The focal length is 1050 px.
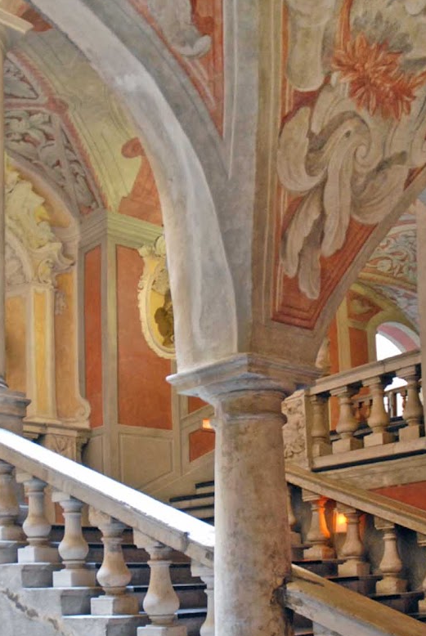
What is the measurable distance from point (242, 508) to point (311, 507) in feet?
10.3

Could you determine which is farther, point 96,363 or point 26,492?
point 96,363

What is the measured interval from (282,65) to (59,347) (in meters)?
6.87

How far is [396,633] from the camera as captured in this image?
400 cm

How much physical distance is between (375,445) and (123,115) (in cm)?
419

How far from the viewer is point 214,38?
4.04m

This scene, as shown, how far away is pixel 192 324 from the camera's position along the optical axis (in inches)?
172

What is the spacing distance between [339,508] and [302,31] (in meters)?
3.52

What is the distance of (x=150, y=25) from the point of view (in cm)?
388

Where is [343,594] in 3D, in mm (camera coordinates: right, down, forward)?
(515, 1099, 4219)

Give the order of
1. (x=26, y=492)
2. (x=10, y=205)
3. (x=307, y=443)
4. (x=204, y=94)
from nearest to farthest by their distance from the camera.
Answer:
1. (x=204, y=94)
2. (x=26, y=492)
3. (x=307, y=443)
4. (x=10, y=205)

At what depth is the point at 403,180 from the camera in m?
4.82

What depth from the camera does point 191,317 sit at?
438cm

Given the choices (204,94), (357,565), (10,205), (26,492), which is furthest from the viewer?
(10,205)

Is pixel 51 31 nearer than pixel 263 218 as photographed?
No

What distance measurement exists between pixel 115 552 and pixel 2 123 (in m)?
3.01

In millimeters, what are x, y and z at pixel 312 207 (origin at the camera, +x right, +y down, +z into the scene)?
(423, -470, 4483)

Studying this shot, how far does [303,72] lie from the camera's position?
13.9 ft

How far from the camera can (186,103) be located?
13.4ft

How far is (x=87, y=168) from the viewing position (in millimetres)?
10480

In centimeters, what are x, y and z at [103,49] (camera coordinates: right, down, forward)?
(-41, -100, 391)

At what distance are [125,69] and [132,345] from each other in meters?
6.85

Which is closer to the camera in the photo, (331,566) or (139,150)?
(331,566)
